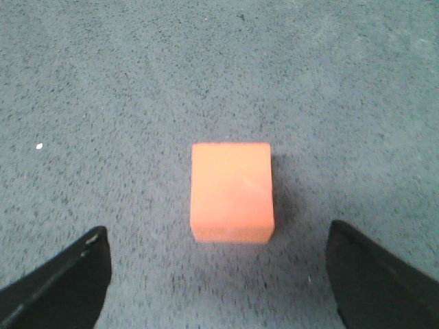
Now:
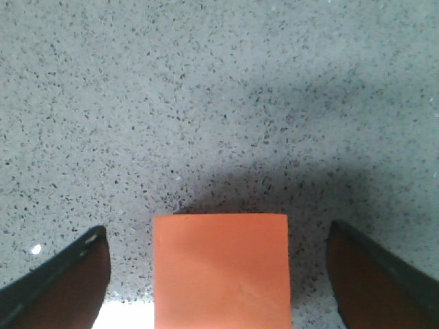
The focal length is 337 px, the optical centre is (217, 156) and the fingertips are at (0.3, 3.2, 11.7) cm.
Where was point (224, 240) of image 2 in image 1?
[232, 157]
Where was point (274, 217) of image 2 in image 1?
[262, 145]
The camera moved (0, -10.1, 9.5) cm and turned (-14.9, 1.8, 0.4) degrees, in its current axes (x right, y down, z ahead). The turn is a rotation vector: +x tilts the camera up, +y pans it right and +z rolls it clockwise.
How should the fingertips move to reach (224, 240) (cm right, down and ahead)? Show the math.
In image 1: (232, 157)
Lens distortion: small
With the camera's turn undone = (232, 157) rotated by (14.9, -1.8, -0.4) degrees = (221, 67)
Parallax in y = 67 - 240 = -173 px
Pixels from centre = 67 - 156 = -89 px
Depth = (focal length * move down - pixels from centre * move ahead) / parallax = (337 * (-10.1) - (-89) * 9.5) / (-173) = (-3403.7 - (-845.5)) / (-173) = -2558.2 / (-173) = 14.8 cm
Right of the camera = (x - centre x) * depth / focal length = (224 - 217) * 14.8 / 337 = 0.3 cm
Down from the camera = (y - centre y) * depth / focal length = (240 - 156) * 14.8 / 337 = 3.7 cm
From the fingertips = (right, down, depth) - fingertips = (0.3, 3.7, 14.8) - (0.3, 3.2, 11.7) = (0.0, 0.5, 3.1) cm
Is that point where the fingertips would close? no
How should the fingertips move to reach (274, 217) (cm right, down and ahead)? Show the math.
In image 1: (262, 145)
Lens distortion: small
With the camera's turn undone = (262, 145) rotated by (14.9, -1.8, -0.4) degrees = (253, 54)
Parallax in y = 54 - 217 = -163 px
Pixels from centre = 54 - 156 = -102 px
Depth = (focal length * move down - pixels from centre * move ahead) / parallax = (337 * (-10.1) - (-102) * 9.5) / (-163) = (-3403.7 - (-969)) / (-163) = -2434.7 / (-163) = 14.9 cm
Right of the camera = (x - centre x) * depth / focal length = (274 - 217) * 14.9 / 337 = 2.5 cm
Down from the camera = (y - centre y) * depth / focal length = (217 - 156) * 14.9 / 337 = 2.7 cm
From the fingertips = (right, down, depth) - fingertips = (2.5, 2.7, 14.9) - (0.3, 3.2, 11.7) = (2.2, -0.5, 3.2) cm
Is that point where the fingertips would close? no
